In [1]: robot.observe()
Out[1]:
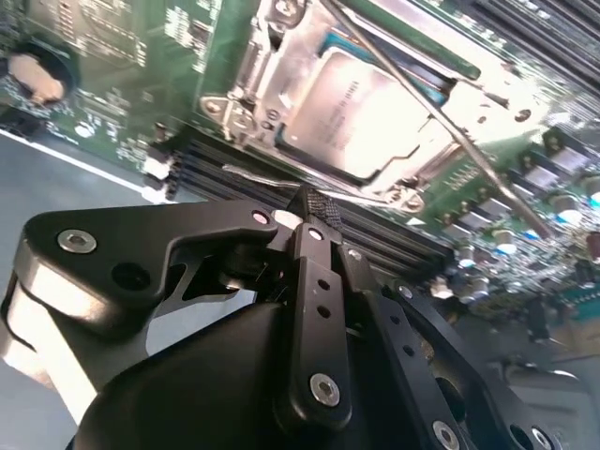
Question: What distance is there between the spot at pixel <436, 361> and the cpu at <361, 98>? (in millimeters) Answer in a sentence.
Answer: From the spot at pixel <436, 361> to the cpu at <361, 98> it is 83 millimetres.

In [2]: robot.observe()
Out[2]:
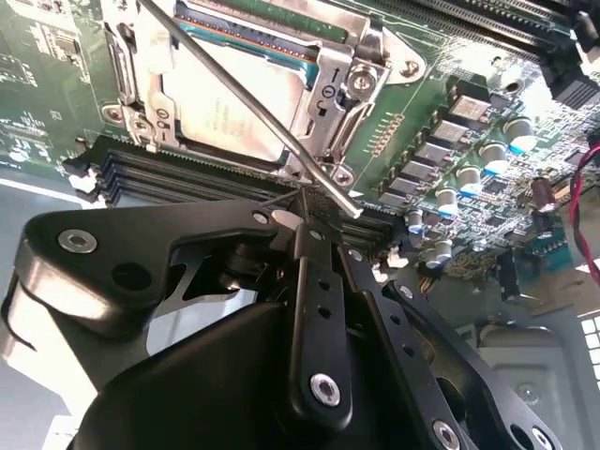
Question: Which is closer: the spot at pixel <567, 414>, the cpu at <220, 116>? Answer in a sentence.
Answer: Of the spot at pixel <567, 414> and the cpu at <220, 116>, the camera is closer to the cpu at <220, 116>.

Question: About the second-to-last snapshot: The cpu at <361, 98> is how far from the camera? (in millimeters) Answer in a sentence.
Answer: From where the picture was taken, the cpu at <361, 98> is about 120 millimetres away.

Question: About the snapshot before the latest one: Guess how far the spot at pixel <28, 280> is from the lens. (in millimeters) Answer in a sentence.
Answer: Relative to the camera, the spot at pixel <28, 280> sits at a depth of 64 millimetres.

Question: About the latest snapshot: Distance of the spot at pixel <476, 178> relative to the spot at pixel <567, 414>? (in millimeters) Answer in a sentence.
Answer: Taking depth into account, the spot at pixel <567, 414> and the spot at pixel <476, 178> are 106 millimetres apart.

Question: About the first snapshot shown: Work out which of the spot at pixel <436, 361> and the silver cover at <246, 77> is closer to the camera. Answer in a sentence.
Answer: Of the spot at pixel <436, 361> and the silver cover at <246, 77>, the camera is closer to the spot at pixel <436, 361>.

